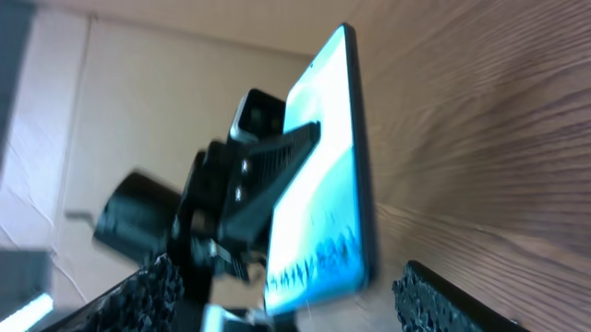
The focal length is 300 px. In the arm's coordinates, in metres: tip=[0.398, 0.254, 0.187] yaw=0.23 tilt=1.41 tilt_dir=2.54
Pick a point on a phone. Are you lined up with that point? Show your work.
Phone: pixel (320, 262)
Going straight down, the gripper lands at: (337, 275)
Error right in the image ~ -0.011 m
Error up in the image ~ 0.005 m
Image right, in the arm's axes = (cos(yaw), sin(yaw)) = (cos(0.23), sin(0.23)) = (0.974, 0.228)
Image up, in the arm's axes = (-sin(yaw), cos(yaw)) = (-0.228, 0.974)
Move = error right * image right + error up * image up = -0.011 * (0.974, 0.228) + 0.005 * (-0.228, 0.974) = (-0.012, 0.002) m
New position = tip + move = (0.398, 0.254) + (-0.012, 0.002) = (0.386, 0.256) m
Distance to move = sqrt((-0.012)**2 + 0.002**2) = 0.012 m
Lined up (within 0.02 m)? 0.012 < 0.02, so yes
